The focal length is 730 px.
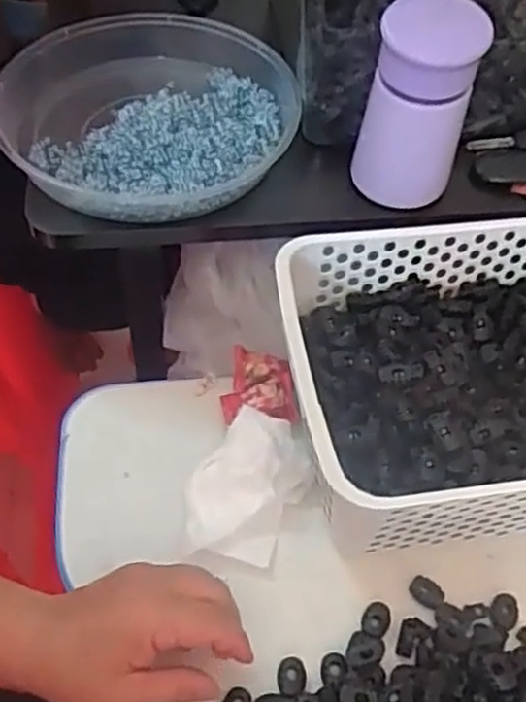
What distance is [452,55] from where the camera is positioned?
0.473 m

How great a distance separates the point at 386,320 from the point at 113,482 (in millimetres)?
231

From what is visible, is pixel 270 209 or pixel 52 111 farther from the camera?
pixel 52 111

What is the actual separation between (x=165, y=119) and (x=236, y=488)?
10.98 inches

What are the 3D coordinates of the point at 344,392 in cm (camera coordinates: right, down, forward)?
(5.3, 2.8, 49.5)

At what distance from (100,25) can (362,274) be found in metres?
0.334

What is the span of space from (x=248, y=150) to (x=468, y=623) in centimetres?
37.2

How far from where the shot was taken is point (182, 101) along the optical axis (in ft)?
1.886

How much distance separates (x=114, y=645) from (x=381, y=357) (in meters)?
0.251

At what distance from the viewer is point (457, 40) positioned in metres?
0.470

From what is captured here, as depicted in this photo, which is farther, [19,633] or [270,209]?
[270,209]

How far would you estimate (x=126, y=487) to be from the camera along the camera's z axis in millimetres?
530

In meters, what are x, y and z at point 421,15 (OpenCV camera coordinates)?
(0.103, -0.219, 0.485)

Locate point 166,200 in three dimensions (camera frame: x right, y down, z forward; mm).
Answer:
(-70, -107, 520)

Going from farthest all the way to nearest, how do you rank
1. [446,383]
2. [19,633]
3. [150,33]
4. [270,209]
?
1. [150,33]
2. [270,209]
3. [446,383]
4. [19,633]

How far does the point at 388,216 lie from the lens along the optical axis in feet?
1.836

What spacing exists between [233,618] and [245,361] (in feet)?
0.684

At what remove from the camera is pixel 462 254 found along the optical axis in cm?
55.4

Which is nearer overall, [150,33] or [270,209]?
[270,209]

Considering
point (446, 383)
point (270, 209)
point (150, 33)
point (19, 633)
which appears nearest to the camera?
point (19, 633)

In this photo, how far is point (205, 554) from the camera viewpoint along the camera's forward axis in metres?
0.480

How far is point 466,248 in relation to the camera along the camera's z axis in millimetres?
548

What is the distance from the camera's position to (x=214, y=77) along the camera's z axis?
2.112 feet
